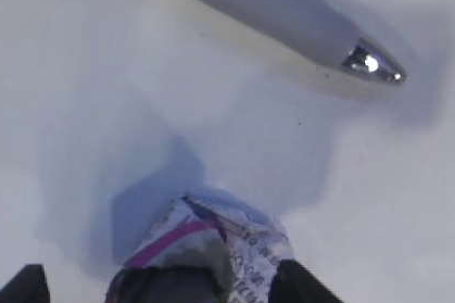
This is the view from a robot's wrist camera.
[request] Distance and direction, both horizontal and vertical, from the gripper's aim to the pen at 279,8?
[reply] 2.6 cm right; 5.7 cm up
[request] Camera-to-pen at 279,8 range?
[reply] 11.0 cm
